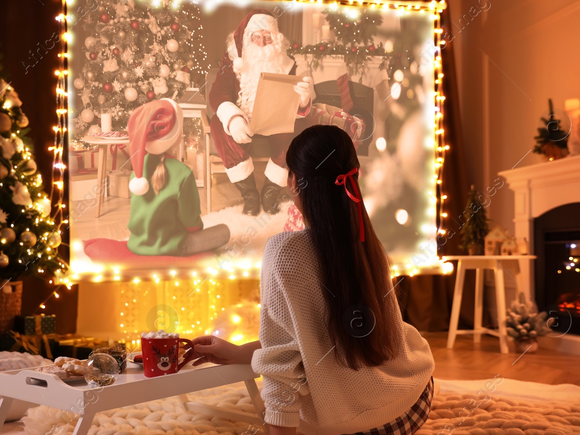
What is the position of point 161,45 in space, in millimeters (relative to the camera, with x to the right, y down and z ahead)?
(-769, -1029, 3499)

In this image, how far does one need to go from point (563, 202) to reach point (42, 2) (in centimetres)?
372

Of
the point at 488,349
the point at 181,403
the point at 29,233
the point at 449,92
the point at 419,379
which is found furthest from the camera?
the point at 449,92

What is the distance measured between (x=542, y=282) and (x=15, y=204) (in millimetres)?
3333

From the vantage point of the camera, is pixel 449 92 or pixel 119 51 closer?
pixel 119 51

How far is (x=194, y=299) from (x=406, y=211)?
61.0 inches

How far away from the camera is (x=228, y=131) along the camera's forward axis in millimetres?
3647

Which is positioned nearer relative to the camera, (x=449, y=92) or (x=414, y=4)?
(x=414, y=4)

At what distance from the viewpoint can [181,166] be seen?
139 inches

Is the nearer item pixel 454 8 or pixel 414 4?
pixel 414 4

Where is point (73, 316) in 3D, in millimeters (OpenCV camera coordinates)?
(-1494, 681, 3995)

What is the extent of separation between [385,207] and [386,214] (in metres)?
0.05

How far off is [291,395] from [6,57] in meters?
3.56

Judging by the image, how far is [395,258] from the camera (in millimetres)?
3920

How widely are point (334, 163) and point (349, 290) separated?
307mm

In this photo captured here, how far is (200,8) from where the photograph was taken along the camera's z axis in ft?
11.7

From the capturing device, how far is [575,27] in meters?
3.94

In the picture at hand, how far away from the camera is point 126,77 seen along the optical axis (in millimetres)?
3441

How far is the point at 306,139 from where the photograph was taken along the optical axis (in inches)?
56.7

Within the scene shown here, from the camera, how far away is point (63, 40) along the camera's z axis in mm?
3328

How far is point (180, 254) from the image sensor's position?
3526 millimetres

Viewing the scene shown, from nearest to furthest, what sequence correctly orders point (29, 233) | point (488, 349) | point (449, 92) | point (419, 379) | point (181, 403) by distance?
point (419, 379)
point (181, 403)
point (29, 233)
point (488, 349)
point (449, 92)

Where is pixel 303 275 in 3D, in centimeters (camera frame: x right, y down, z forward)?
(3, 14, 140)
